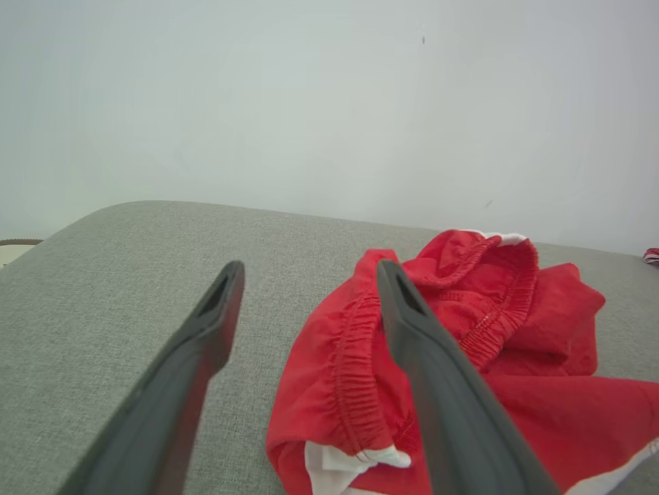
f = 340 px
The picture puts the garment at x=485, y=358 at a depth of 7 inches.
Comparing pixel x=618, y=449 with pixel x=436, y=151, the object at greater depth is pixel x=436, y=151.
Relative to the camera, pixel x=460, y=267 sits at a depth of 9 inches.
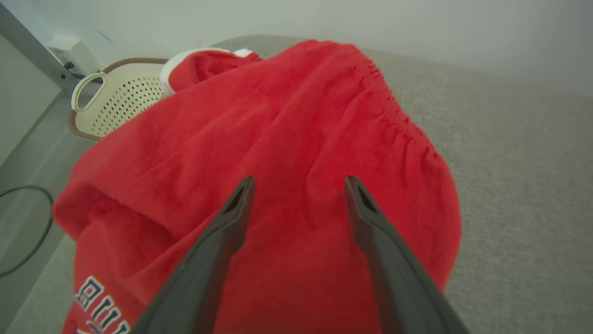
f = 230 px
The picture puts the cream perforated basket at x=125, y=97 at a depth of 21 inches.
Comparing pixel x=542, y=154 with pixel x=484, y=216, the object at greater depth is pixel x=542, y=154.
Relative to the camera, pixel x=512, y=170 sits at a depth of 6 inches.
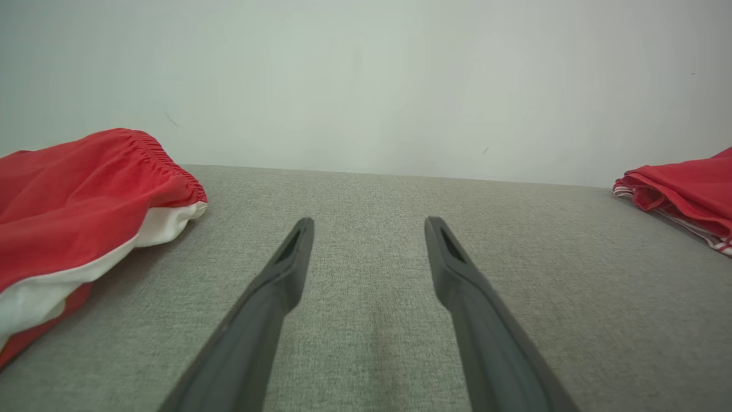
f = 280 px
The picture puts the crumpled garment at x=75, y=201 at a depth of 7 inches.
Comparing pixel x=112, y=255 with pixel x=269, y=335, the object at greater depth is pixel x=112, y=255.
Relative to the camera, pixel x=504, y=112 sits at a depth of 20 inches.
